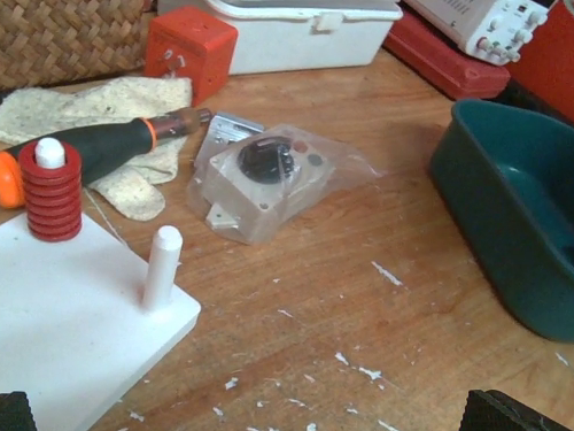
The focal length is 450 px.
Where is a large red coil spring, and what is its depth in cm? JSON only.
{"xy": [53, 190], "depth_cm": 22.7}
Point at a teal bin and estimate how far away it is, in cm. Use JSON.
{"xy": [529, 238], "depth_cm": 31.3}
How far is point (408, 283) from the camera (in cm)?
33.4
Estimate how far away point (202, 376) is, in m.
0.24
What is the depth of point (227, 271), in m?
0.30
